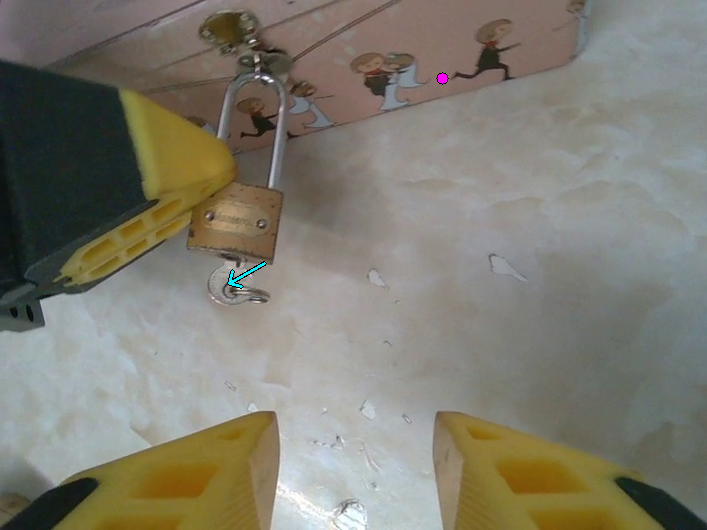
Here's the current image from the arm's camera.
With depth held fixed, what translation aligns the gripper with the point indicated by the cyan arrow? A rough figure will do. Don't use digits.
four centimetres to the left; zero centimetres up
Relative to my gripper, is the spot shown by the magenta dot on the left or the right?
right
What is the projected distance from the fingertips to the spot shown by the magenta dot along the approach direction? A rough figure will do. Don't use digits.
thirteen centimetres
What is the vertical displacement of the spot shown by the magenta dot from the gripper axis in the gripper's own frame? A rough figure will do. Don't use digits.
seven centimetres up
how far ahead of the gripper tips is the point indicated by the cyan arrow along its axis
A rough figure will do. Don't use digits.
six centimetres
